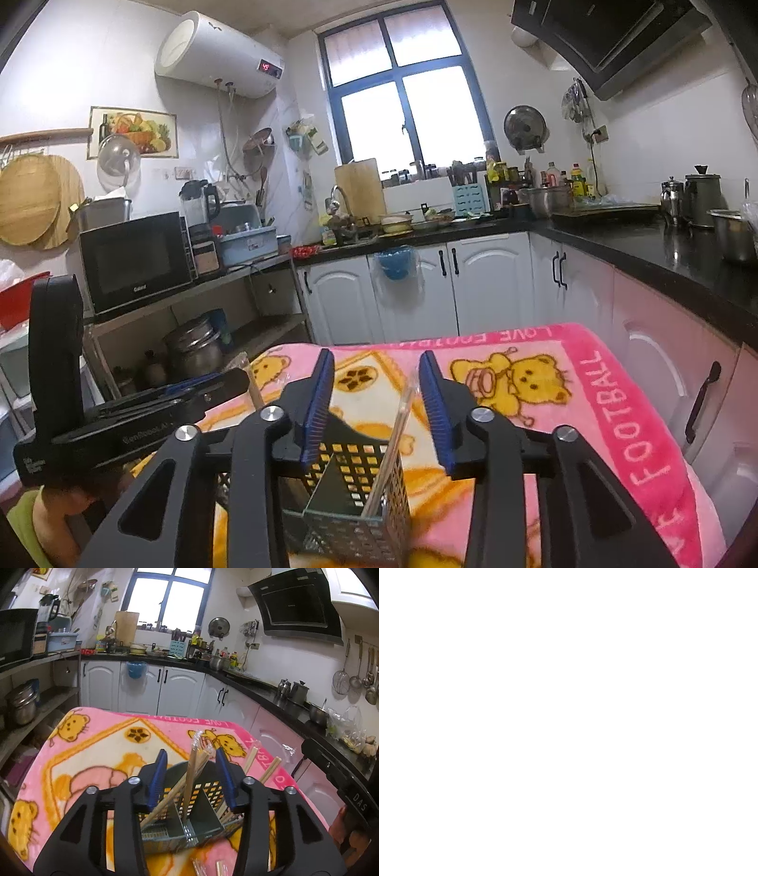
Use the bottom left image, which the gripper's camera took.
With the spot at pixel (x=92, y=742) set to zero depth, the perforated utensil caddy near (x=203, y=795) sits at -6.7 inches.
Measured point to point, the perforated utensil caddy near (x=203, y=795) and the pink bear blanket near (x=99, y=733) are 15.1 inches apart.
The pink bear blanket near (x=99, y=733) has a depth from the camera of 16.0 inches.
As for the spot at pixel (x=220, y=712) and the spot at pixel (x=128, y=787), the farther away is the spot at pixel (x=220, y=712).
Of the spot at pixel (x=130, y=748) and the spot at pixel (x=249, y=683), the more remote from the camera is the spot at pixel (x=249, y=683).
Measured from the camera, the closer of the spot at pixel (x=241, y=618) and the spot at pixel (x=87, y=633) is the spot at pixel (x=87, y=633).
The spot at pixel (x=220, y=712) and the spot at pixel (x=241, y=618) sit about 63.1 inches from each other.
